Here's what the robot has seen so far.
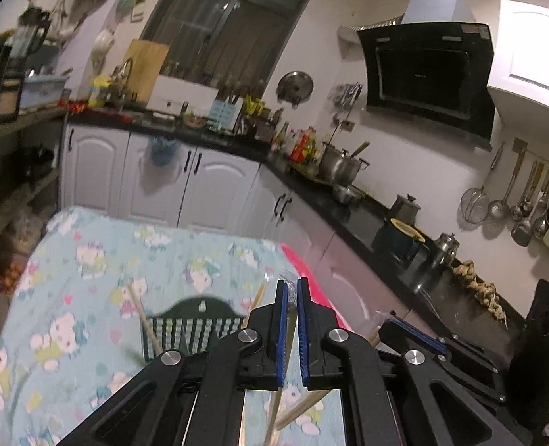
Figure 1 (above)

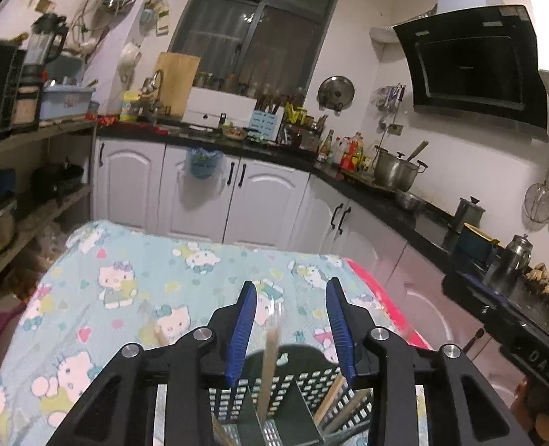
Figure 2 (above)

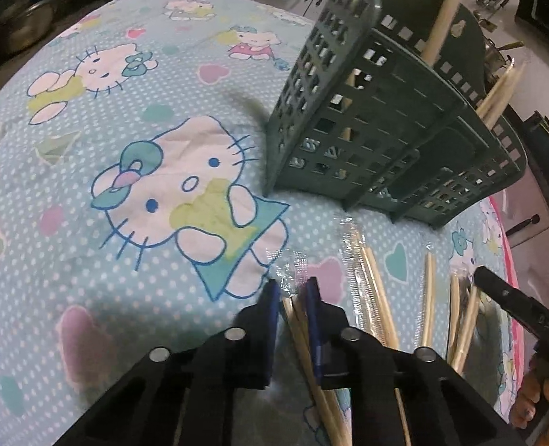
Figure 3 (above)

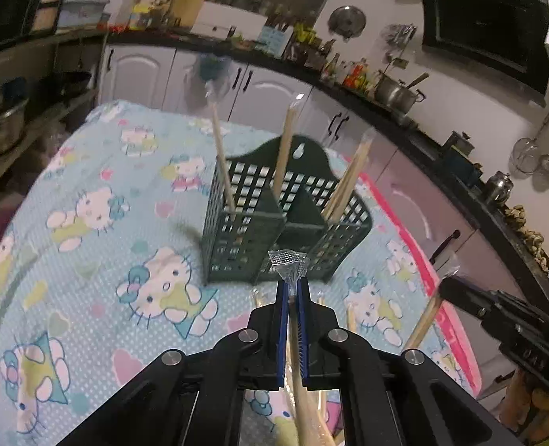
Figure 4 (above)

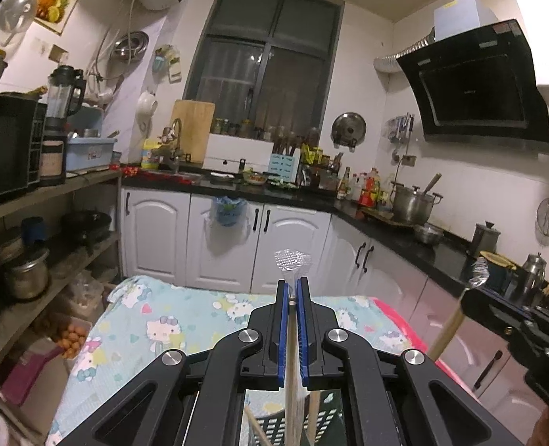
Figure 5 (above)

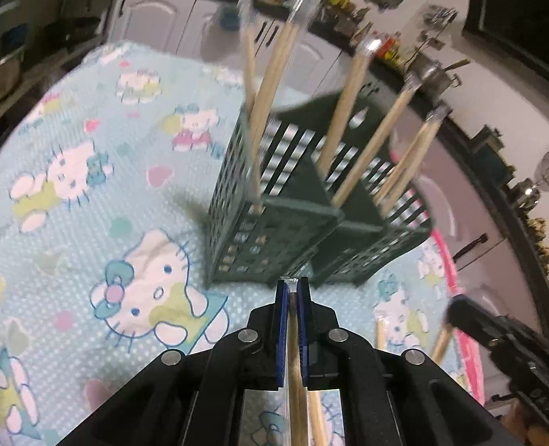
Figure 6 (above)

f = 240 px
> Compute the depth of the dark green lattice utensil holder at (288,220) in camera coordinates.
It's about 13.8cm away.
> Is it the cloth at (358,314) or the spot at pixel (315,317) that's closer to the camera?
I'd say the spot at pixel (315,317).
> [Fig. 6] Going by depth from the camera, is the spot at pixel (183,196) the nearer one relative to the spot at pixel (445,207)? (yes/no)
yes
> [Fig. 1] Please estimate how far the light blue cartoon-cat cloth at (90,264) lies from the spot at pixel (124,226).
Best guess: 19.5cm.
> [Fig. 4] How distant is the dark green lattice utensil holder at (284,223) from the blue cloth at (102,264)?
It comes to 20.8cm.
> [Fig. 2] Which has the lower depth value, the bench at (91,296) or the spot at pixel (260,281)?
The bench at (91,296) is closer.
